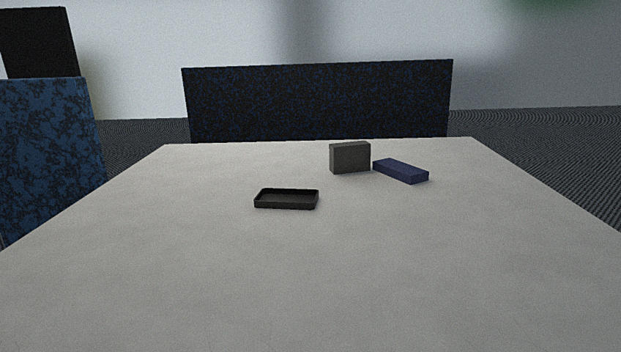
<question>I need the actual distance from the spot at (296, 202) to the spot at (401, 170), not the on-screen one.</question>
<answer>9.4 inches</answer>
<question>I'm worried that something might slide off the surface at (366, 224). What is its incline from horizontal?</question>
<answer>0 degrees</answer>
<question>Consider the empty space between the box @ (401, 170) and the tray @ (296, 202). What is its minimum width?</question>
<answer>6.8 inches</answer>
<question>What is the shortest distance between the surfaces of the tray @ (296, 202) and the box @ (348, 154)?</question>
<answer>4.6 inches</answer>
